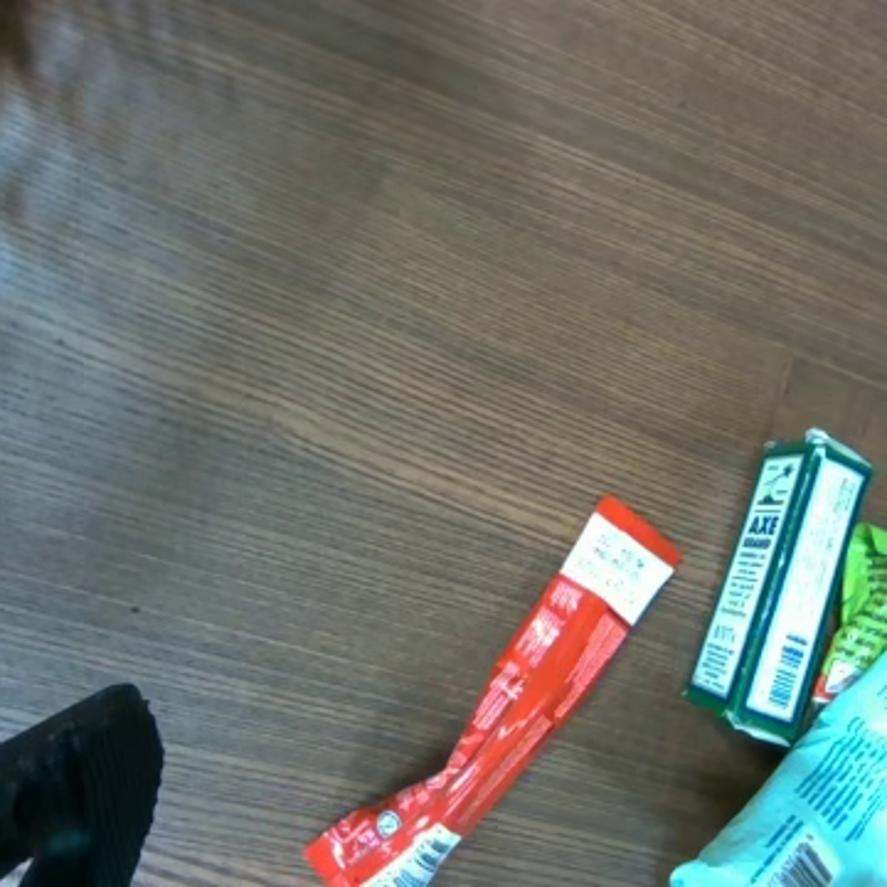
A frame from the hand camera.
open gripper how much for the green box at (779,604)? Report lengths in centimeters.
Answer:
3.6 centimeters
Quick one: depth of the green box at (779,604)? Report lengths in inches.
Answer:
9.9 inches
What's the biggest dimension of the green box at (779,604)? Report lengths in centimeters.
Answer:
9.8 centimeters
